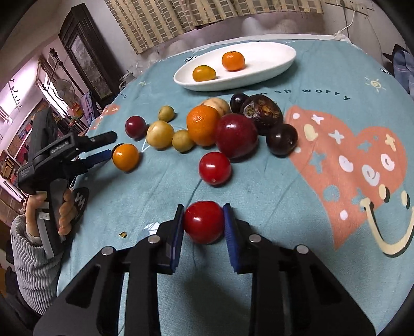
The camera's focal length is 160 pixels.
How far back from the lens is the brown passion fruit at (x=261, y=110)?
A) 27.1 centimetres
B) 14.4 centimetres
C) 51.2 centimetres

B) 14.4 centimetres

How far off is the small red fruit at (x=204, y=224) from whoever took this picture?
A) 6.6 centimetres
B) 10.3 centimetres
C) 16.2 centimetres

B) 10.3 centimetres

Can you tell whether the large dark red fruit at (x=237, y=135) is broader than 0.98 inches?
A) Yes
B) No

A) Yes

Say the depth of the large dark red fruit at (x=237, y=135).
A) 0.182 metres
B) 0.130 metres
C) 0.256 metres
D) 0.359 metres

B) 0.130 metres

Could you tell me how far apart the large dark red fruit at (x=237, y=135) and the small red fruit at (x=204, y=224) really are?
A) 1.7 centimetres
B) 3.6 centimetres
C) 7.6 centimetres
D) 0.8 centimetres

C) 7.6 centimetres

